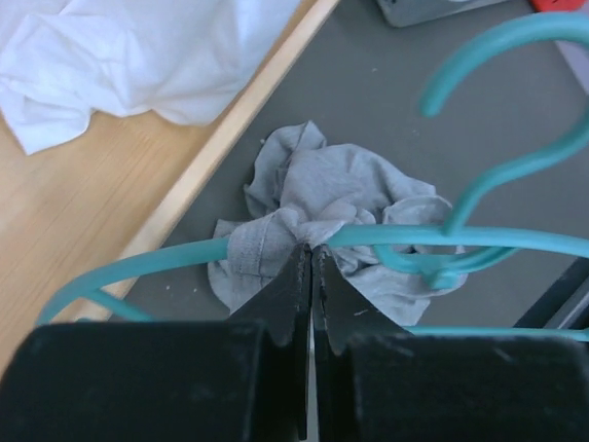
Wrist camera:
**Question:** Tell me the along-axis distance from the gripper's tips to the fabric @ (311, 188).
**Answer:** 5.3 in.

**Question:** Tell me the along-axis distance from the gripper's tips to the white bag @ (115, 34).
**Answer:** 7.8 in.

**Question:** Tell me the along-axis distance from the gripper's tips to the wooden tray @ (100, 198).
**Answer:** 4.7 in.

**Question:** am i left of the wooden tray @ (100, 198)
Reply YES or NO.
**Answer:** NO.

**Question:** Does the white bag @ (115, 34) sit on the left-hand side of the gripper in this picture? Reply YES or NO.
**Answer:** YES.

